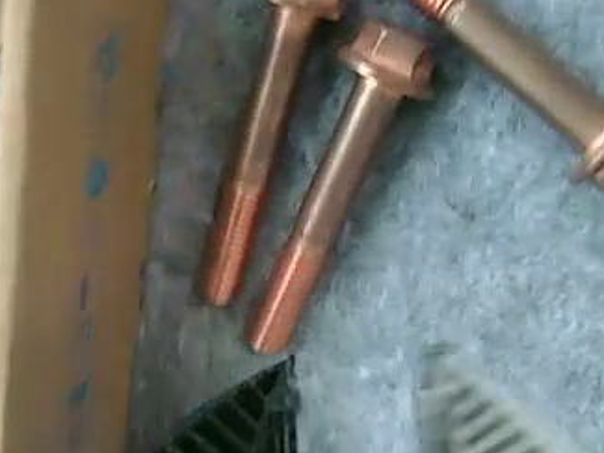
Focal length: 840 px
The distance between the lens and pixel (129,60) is 170 mm.
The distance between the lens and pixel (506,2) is 164 mm.
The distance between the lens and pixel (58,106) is 149 mm.
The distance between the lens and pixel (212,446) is 108 mm.
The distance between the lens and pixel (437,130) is 173 mm.
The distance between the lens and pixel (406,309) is 182 mm.
